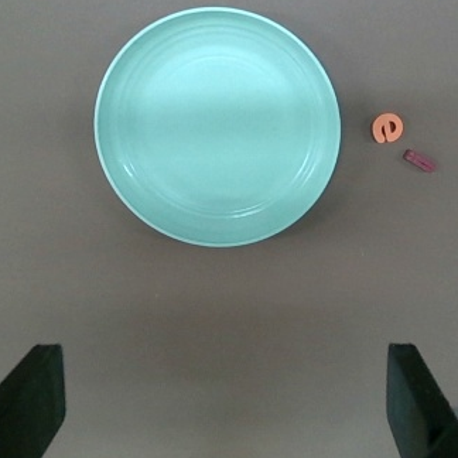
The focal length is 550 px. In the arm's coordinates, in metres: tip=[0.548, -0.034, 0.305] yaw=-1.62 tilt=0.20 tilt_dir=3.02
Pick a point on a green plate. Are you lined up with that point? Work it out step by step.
Green plate: at (216, 126)
Where the gripper would land: (253, 120)
Offset right in the image ≈ -0.031 m
Offset up in the image ≈ -0.006 m
Image right, in the arm's axes = (cos(yaw), sin(yaw)) = (cos(-1.62), sin(-1.62)) = (-0.049, -0.999)
Image up, in the arm's axes = (-sin(yaw), cos(yaw)) = (0.999, -0.049)
Move = offset right × image right + offset up × image up = -0.031 × (-0.049, -0.999) + (-0.006) × (0.999, -0.049) = (-0.004, 0.031) m
Goal = tip + move = (0.548, -0.034) + (-0.004, 0.031) = (0.544, -0.003) m
Distance to move = √((-0.004)² + 0.031²) = 0.031 m
Lined up (within 0.02 m)? 0.031 ≥ 0.02, so no
